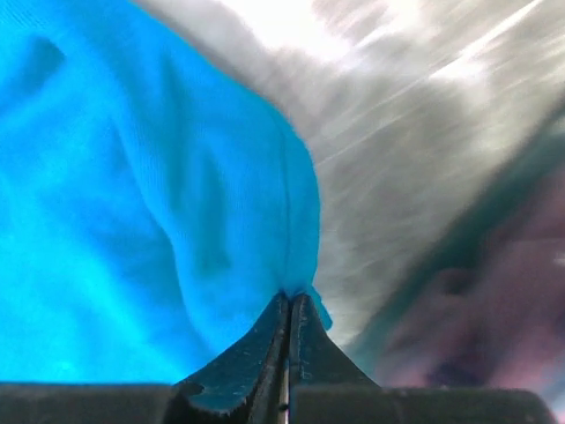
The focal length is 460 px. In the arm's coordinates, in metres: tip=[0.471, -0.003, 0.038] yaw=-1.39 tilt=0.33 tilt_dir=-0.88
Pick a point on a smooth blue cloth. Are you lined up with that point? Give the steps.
Smooth blue cloth: at (126, 202)
Spot straight below the gripper: (283, 279)
Error right in the picture ~ -0.045 m
Error up in the picture ~ 0.035 m
Picture right, in the arm's axes = (cos(yaw), sin(yaw)) = (cos(-1.39), sin(-1.39)) = (0.180, -0.984)
Picture up, in the arm's axes = (-sin(yaw), cos(yaw)) = (0.984, 0.180)
Move = error right * picture right + error up * picture up = -0.045 * (0.180, -0.984) + 0.035 * (0.984, 0.180) = (0.026, 0.051) m
New position = tip + move = (0.471, -0.003) + (0.026, 0.051) = (0.497, 0.048) m
Distance to move = sqrt(0.026**2 + 0.051**2) = 0.057 m
Lined up (within 0.02 m)? 0.057 >= 0.02, so no
